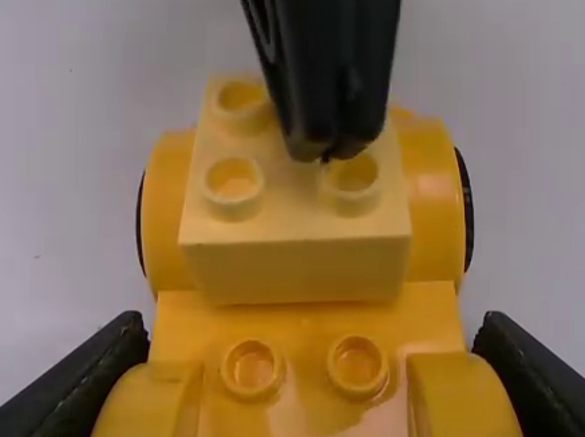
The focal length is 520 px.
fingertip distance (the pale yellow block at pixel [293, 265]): 25 mm
